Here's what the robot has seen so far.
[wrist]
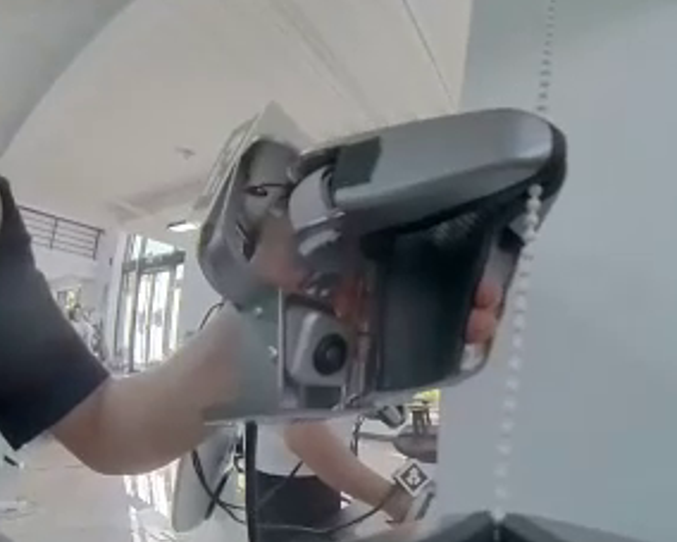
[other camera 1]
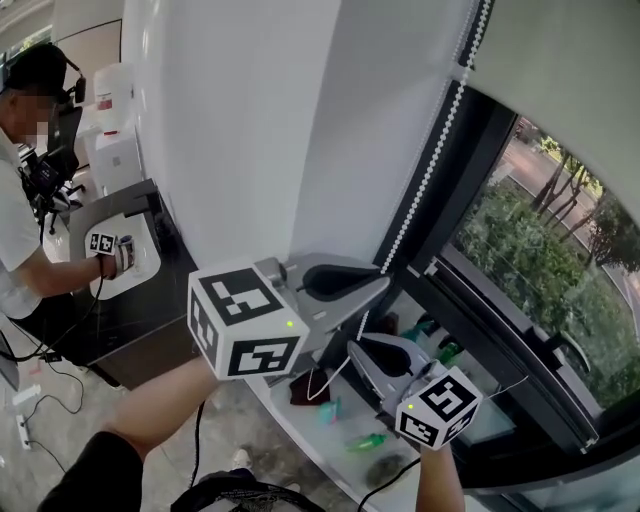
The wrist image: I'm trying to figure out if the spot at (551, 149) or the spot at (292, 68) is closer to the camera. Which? The spot at (551, 149).
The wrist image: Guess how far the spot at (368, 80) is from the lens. 2385 mm.
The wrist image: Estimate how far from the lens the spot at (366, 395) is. 167 mm.
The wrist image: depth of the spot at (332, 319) 157 mm.
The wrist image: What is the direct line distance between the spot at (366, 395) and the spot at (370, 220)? 82 mm.
